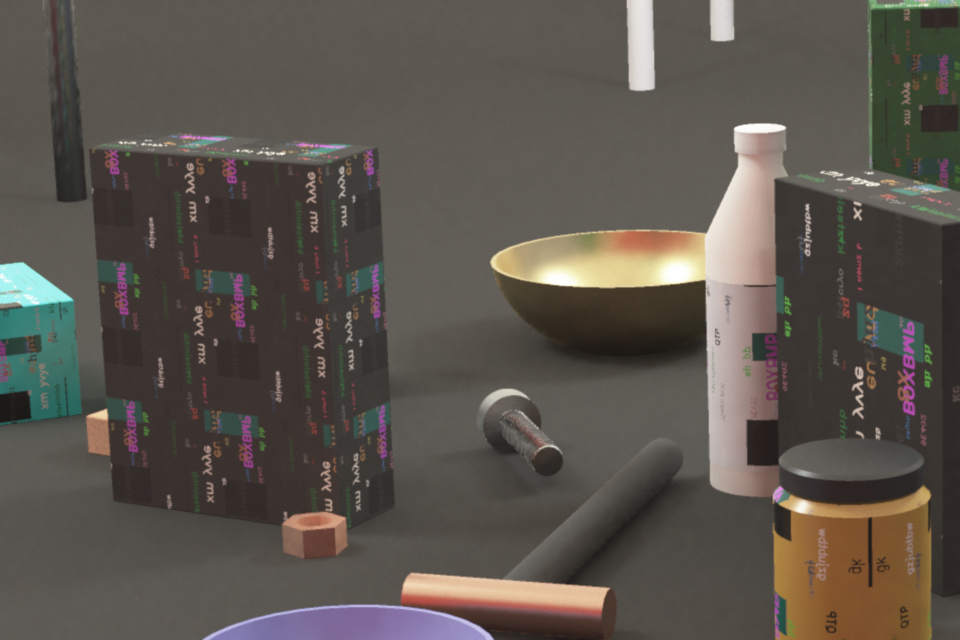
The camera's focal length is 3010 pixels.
The depth offset of the bowl at pixel 609,308 relative to the nut at pixel 314,535 is 0.38 m.
The 3D distance between the nut at pixel 314,535 and the bowl at pixel 609,308 comes to 0.44 m.
In camera coordinates, the point at 829,405 has a depth of 1.67 m.
The actual distance between the box at pixel 244,326 and the bolt at pixel 518,430 is close to 0.20 m.
As the crow flies, the point at 432,38 to the point at 347,504 is 2.08 m.
The point at 397,36 and the point at 6,369 are 1.86 m apart.
The point at 875,194 appears at a camera distance of 1.64 m.
